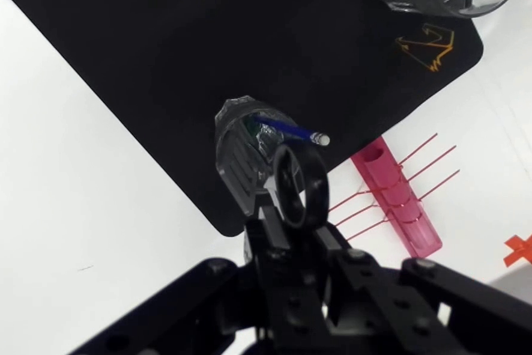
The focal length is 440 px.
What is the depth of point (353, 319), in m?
0.11
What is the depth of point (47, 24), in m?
0.44
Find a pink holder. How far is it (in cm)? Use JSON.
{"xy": [395, 193], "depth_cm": 52.8}
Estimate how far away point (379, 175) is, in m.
0.52
